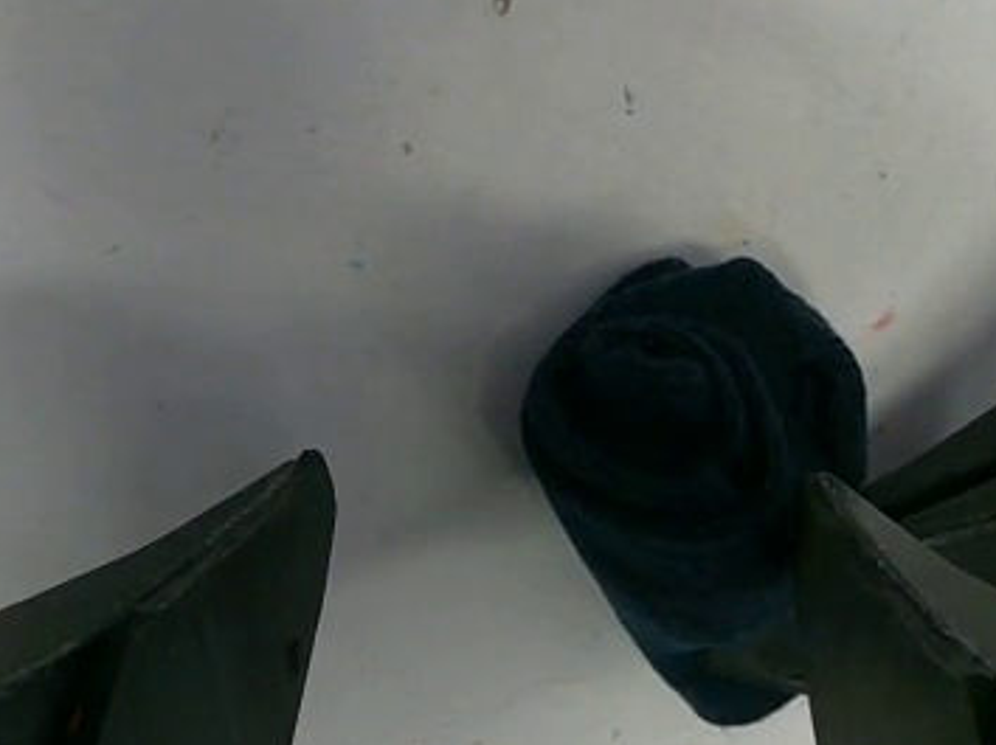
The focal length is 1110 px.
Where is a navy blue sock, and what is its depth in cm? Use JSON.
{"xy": [685, 411], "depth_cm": 16.6}
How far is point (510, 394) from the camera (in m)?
0.173
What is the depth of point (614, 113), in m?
0.164
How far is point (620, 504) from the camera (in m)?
0.171
